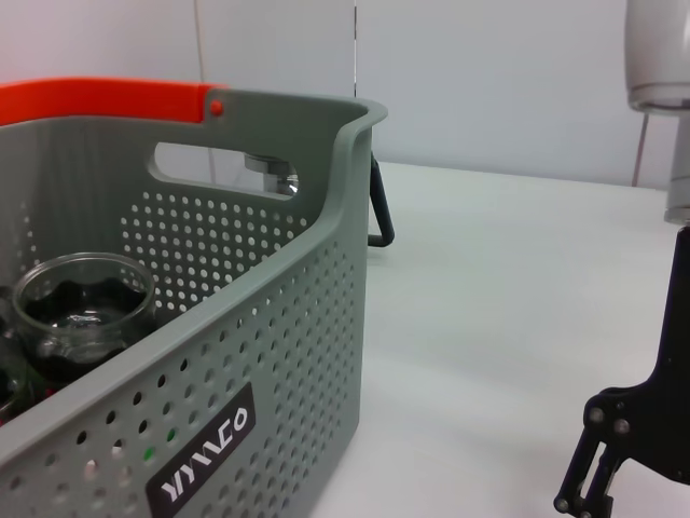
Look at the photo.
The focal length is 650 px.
What's nearer the camera in this picture, the surface at x=156, y=482 or the surface at x=397, y=336?
the surface at x=156, y=482

How far away does the surface at x=82, y=160 sit from the point where this was shot in millimetres? Roughly is fine.
440 mm

How far does the camera sit from the surface at x=54, y=334 in millimetres? Roughly is fine.
342 mm

Measure the straight-line distance from the surface at x=543, y=312 to the surface at x=169, y=423. In millimetres, please. Roughly is fine.
393 mm

Is the surface at x=543, y=312 nearer the camera than the surface at x=169, y=423, or is it the reverse?
the surface at x=169, y=423

From the camera, how far is the surface at x=406, y=36 in millimetres? Roughly is fine.
891 mm

